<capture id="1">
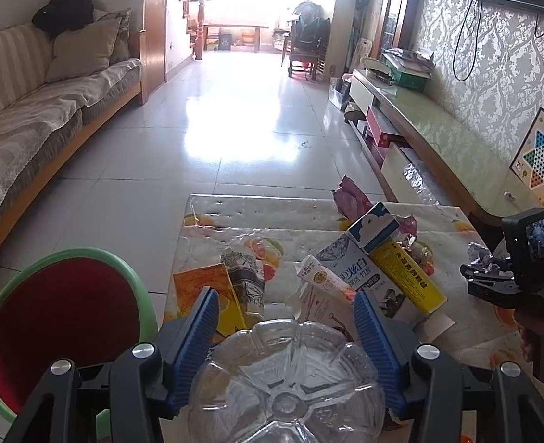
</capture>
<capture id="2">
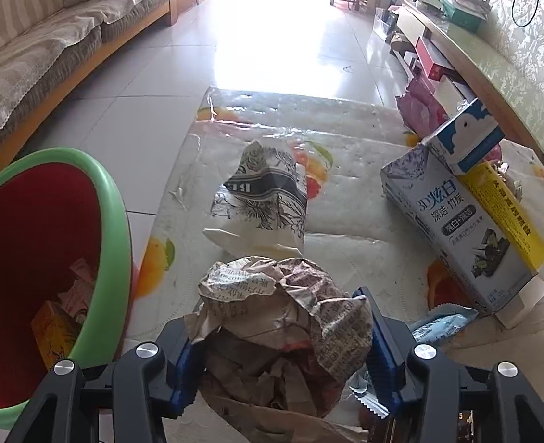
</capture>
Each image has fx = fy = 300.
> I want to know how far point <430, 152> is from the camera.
0.220 metres, roughly.
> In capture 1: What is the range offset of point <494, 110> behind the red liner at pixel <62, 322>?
That's about 0.618 metres.
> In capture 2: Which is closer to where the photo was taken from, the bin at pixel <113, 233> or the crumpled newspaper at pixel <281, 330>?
The crumpled newspaper is nearer.
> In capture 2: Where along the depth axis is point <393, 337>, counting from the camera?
It's 0.082 metres away.
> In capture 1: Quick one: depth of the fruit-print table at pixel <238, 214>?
The camera is 0.458 metres from the fruit-print table at pixel <238, 214>.
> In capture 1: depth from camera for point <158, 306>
Point <158, 306> sits about 0.797 metres away.
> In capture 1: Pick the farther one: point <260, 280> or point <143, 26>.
Point <143, 26>, I'd say.
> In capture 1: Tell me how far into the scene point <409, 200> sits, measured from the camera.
I'd estimate 1.051 metres.
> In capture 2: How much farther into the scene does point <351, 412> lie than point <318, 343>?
Around 0.073 metres deeper.
